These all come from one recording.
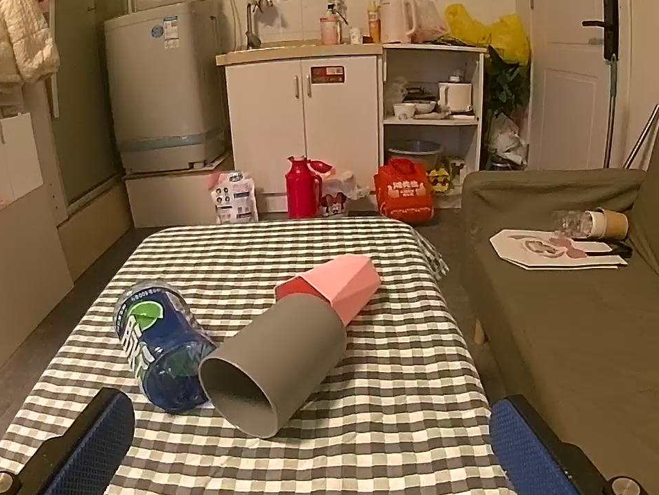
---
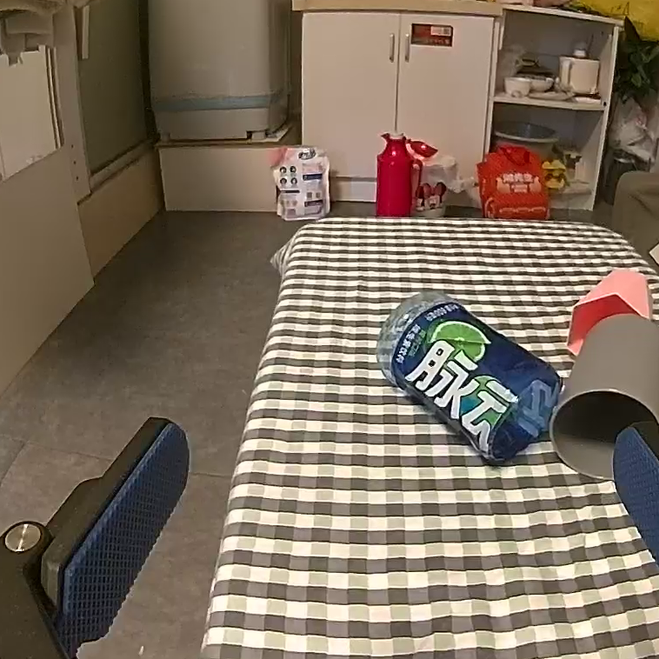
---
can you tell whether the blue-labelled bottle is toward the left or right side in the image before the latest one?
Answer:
Left
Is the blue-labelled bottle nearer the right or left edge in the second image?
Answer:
Right
